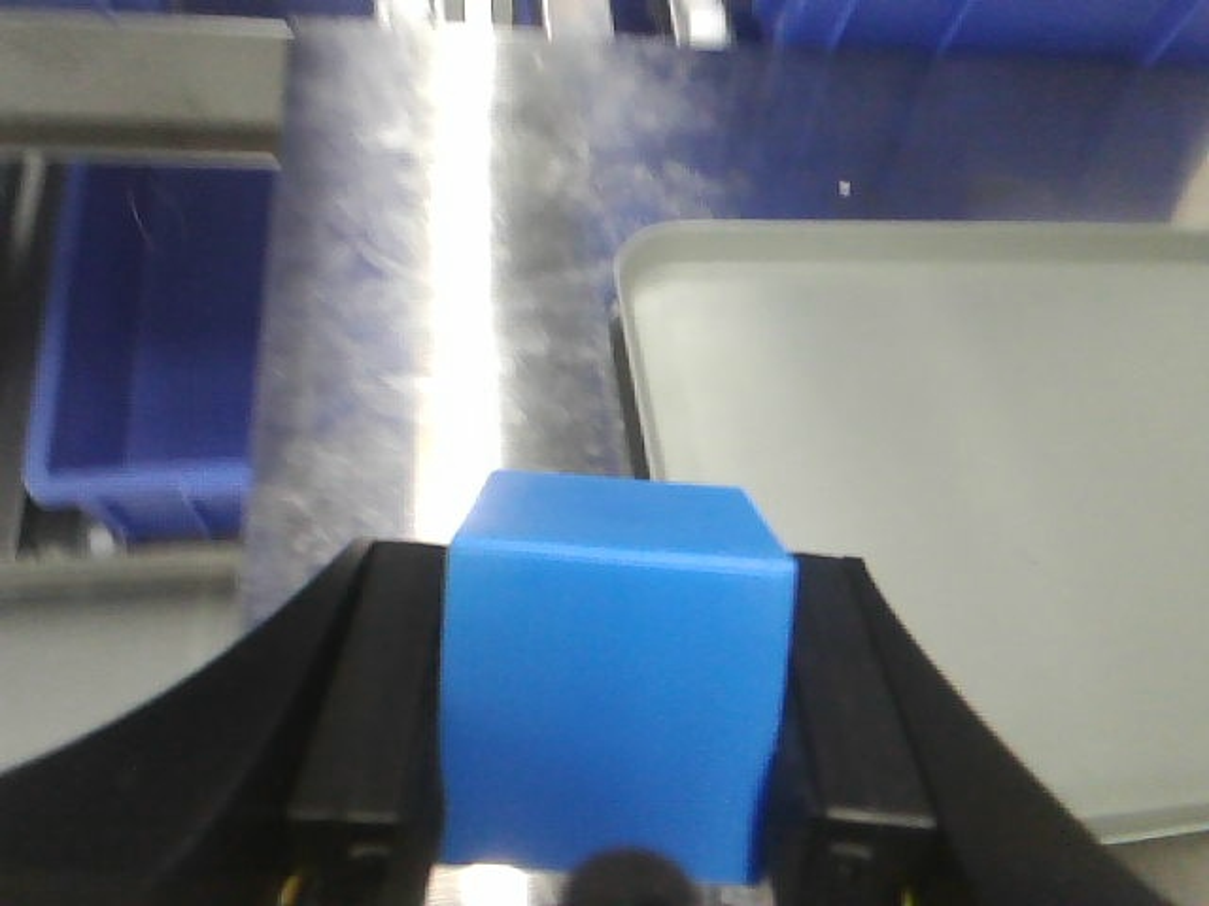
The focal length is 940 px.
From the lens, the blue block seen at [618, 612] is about 90mm away.
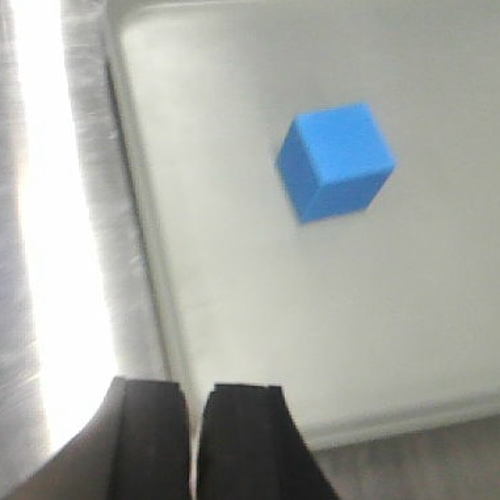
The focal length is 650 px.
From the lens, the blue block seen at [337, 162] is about 268mm away.
